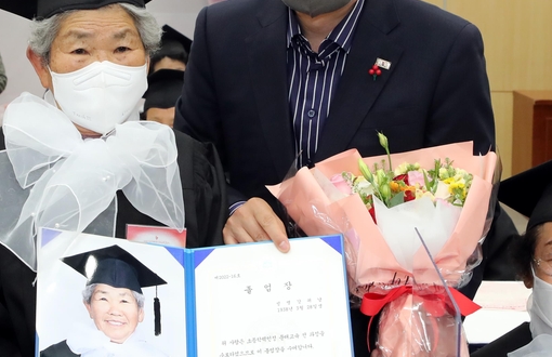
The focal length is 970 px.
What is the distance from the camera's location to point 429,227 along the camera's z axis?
6.08 ft

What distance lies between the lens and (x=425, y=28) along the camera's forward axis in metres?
2.38

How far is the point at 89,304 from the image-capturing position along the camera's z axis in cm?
176

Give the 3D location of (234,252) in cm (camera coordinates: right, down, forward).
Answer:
(-8, 14, 183)

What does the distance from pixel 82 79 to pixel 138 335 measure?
525 millimetres

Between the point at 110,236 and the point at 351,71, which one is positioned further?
the point at 351,71

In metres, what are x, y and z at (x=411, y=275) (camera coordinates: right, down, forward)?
(0.25, 0.18, 1.86)

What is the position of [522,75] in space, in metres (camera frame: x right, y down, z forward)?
(2.43, -1.03, 9.91)

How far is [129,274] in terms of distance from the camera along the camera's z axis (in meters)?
1.77

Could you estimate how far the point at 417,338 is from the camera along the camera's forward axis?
6.08 ft

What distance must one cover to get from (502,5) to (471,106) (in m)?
7.80

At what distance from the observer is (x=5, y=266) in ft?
6.24

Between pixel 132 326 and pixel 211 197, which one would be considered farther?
pixel 211 197

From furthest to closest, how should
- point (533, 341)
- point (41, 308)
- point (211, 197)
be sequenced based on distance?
point (533, 341) > point (211, 197) > point (41, 308)

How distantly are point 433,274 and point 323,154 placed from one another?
0.58 m

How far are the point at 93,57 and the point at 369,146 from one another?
72 cm

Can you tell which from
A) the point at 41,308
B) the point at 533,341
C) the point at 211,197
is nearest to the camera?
the point at 41,308

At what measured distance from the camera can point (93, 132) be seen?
200 centimetres

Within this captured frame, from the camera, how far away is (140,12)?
199cm

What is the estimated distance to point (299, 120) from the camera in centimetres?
240

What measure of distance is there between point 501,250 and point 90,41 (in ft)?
7.66

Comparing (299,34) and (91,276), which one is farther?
(299,34)

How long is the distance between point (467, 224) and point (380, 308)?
24cm
